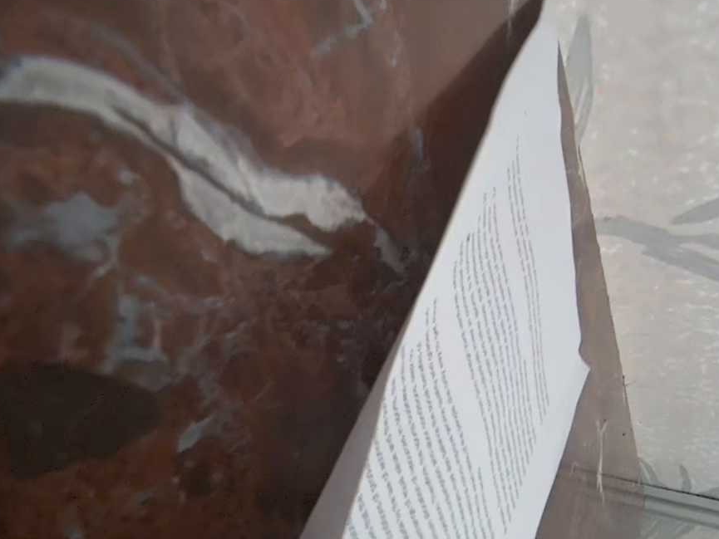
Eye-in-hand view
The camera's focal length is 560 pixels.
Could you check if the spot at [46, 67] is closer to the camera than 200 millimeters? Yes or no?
yes
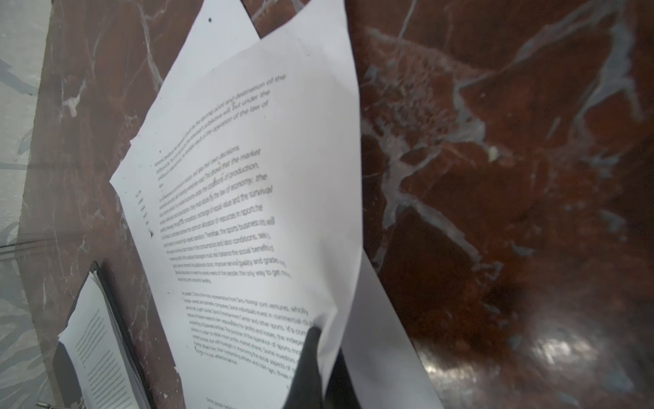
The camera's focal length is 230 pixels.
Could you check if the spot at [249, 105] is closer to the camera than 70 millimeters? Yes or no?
no
